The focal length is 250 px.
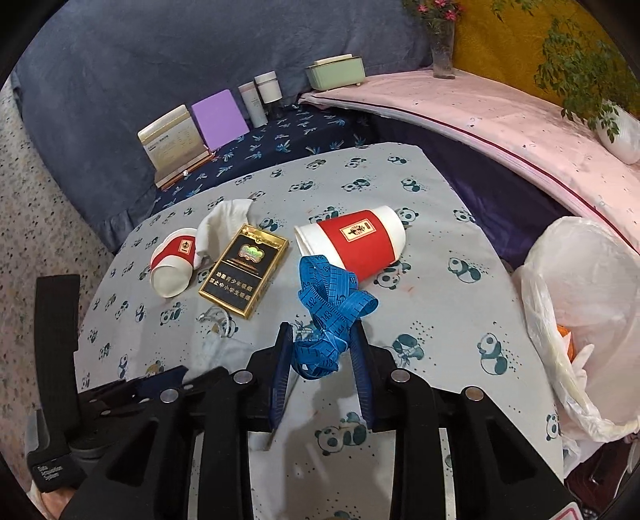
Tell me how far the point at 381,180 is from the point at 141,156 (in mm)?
887

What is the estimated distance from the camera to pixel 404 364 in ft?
0.528

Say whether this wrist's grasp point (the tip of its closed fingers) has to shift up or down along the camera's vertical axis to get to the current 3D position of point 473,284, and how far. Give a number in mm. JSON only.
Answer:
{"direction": "up", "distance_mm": 24}

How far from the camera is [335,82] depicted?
26.85 inches

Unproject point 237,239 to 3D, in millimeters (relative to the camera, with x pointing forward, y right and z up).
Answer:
(252, -90, 32)

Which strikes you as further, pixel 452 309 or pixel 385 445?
pixel 452 309

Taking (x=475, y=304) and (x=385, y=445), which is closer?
(x=385, y=445)

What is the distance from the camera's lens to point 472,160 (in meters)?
0.456

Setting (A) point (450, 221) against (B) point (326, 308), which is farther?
(A) point (450, 221)

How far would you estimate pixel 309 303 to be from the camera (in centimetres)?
12.4

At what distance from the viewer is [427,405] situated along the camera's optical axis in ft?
0.200

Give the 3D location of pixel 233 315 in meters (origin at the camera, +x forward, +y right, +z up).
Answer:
(0.230, -0.087, -0.045)

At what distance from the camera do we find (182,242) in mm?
277

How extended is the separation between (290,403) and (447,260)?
17.9cm

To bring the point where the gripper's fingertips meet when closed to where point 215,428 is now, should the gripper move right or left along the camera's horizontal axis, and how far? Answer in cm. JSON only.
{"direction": "left", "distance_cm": 3.0}

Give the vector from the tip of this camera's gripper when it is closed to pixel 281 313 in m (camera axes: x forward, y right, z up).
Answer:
(0.088, -0.037, -0.003)

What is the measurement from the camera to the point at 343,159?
38.1 cm

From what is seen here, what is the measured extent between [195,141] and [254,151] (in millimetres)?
337

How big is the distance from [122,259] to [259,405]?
21.08 inches

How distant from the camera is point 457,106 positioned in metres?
0.416

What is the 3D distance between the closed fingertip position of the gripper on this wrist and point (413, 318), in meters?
0.087

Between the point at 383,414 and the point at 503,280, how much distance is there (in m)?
0.183

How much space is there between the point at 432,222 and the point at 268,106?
2.891 ft

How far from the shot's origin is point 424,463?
0.137 feet

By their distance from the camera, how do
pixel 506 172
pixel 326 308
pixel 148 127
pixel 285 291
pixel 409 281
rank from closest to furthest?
pixel 326 308
pixel 409 281
pixel 285 291
pixel 506 172
pixel 148 127

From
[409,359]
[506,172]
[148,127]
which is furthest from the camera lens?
[148,127]

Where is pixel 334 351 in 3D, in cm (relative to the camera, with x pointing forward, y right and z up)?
(11.6, 0.6, -4.0)
